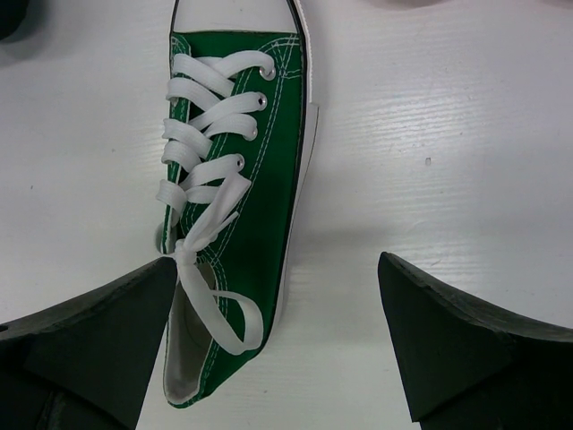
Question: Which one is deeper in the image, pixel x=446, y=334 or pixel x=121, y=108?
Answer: pixel x=121, y=108

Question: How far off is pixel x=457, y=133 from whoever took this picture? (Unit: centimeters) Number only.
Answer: 21.7

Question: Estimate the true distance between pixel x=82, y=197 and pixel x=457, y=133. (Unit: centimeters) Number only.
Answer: 26.5

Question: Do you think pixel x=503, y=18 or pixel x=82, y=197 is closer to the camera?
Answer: pixel x=503, y=18

